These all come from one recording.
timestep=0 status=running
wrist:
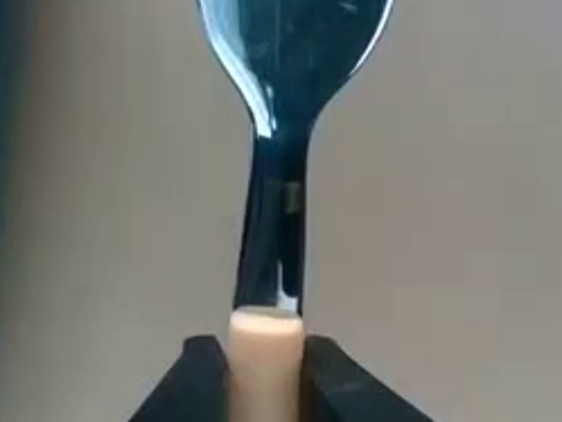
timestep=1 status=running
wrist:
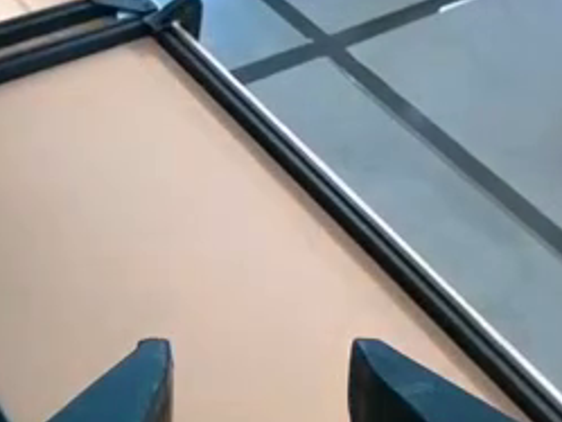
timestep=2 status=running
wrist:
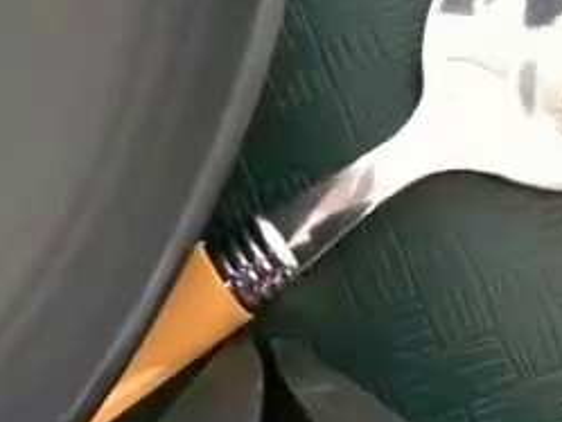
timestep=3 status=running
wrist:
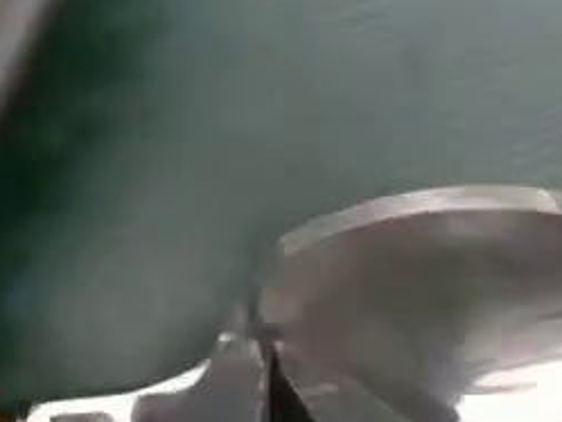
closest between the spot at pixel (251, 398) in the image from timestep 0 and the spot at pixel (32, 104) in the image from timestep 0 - the spot at pixel (251, 398) in the image from timestep 0
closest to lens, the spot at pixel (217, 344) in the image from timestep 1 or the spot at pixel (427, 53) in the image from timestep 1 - the spot at pixel (217, 344) in the image from timestep 1
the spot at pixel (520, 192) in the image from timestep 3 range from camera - 116 millimetres
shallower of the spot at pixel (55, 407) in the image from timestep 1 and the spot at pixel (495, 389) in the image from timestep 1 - the spot at pixel (55, 407) in the image from timestep 1
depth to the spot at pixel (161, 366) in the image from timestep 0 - 183 millimetres
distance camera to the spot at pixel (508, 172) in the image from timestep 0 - 150 millimetres
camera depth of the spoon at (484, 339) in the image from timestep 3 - 110 millimetres
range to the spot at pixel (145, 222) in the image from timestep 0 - 172 millimetres
